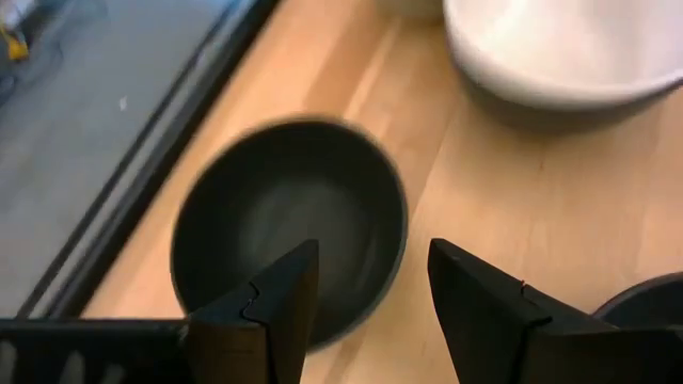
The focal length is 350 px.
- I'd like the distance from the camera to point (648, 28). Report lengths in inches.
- Approx. 8.3 in.
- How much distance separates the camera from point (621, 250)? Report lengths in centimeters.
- Approx. 21.9 cm.
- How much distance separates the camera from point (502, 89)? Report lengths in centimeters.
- Approx. 19.0 cm.
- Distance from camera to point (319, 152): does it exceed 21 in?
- No.
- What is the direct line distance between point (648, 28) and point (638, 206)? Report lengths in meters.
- Approx. 0.112 m.
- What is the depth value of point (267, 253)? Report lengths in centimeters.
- Approx. 25.6 cm.
